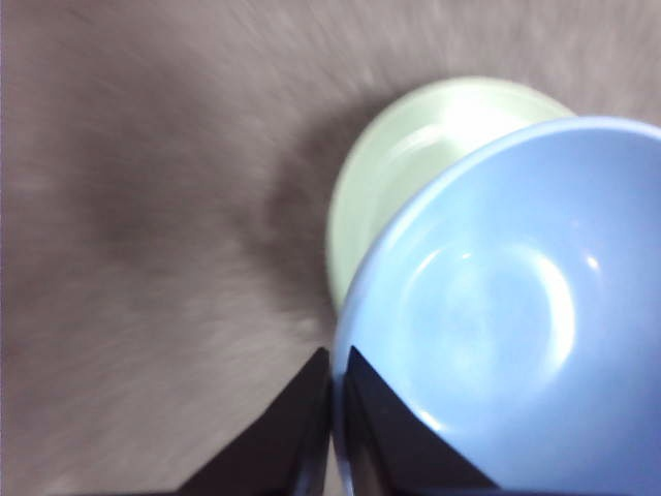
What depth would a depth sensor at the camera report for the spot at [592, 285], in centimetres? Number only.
16.3

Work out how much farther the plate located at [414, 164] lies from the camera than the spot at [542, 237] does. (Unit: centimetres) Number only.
11.5

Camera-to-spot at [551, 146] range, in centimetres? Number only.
12.7

